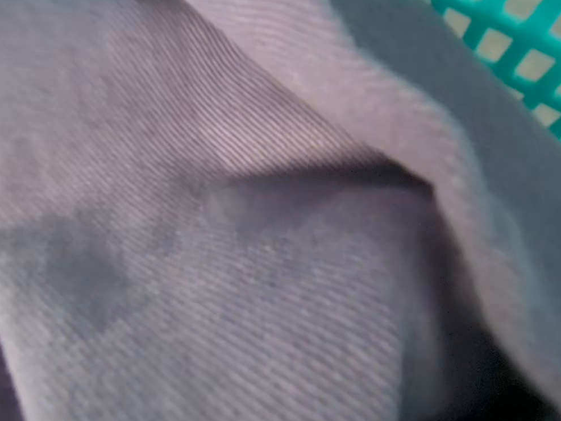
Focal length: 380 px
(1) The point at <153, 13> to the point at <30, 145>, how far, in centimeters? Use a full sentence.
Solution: The actual distance between the point at <153, 13> and the point at <30, 145> is close to 3.6cm.
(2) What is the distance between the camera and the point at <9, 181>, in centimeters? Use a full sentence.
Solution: Along the camera's viewing axis, the point at <9, 181> is 6.7cm out.
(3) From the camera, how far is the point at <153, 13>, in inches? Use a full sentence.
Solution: The point at <153, 13> has a depth from the camera of 3.3in.
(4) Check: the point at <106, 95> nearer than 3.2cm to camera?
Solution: no
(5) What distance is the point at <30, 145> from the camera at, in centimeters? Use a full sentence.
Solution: The range from the camera to the point at <30, 145> is 7.0cm.
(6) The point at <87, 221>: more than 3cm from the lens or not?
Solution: yes
